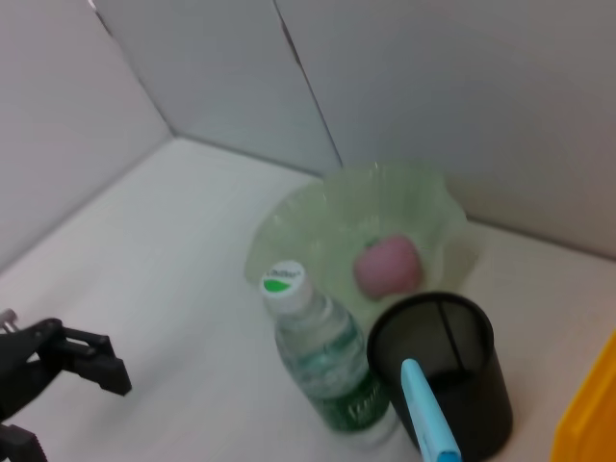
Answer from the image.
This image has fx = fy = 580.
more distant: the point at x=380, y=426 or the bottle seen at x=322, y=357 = point at x=380, y=426
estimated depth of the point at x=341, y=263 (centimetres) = 60.1
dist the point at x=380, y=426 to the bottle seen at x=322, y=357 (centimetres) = 10.0
